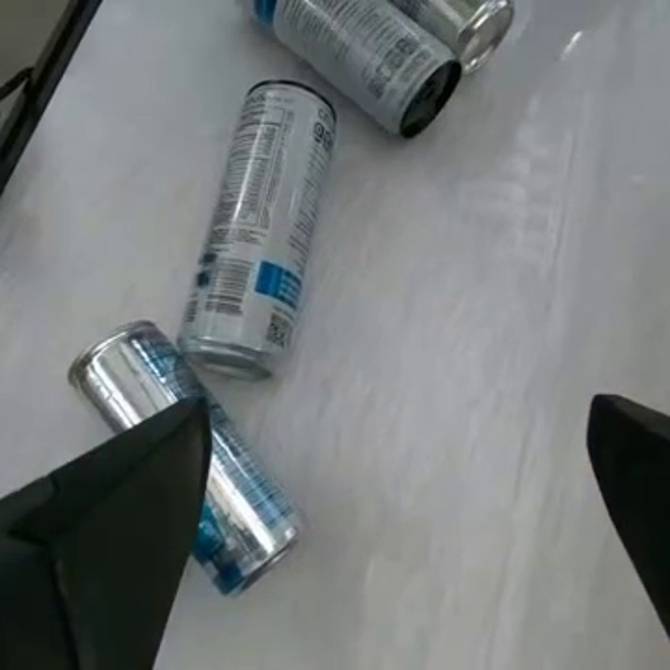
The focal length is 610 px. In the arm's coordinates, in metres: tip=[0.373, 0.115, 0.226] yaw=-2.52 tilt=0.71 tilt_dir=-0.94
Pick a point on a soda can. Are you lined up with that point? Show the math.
Soda can: pixel (244, 300)
Where the gripper would land if lowered vertically: (365, 515)
Error right in the image ≈ -0.060 m
Error up in the image ≈ 0.096 m
Image right, in the arm's axes = (cos(yaw), sin(yaw)) = (cos(-2.52), sin(-2.52)) = (-0.813, -0.582)
Image up, in the arm's axes = (-sin(yaw), cos(yaw)) = (0.582, -0.813)
Move = error right × image right + error up × image up = -0.060 × (-0.813, -0.582) + 0.096 × (0.582, -0.813) = (0.105, -0.043) m
New position = tip + move = (0.373, 0.115) + (0.105, -0.043) = (0.478, 0.072) m
Length of the move = √(0.105² + (-0.043)²) = 0.113 m
Lined up (within 0.02 m)? 0.113 ≥ 0.02, so no
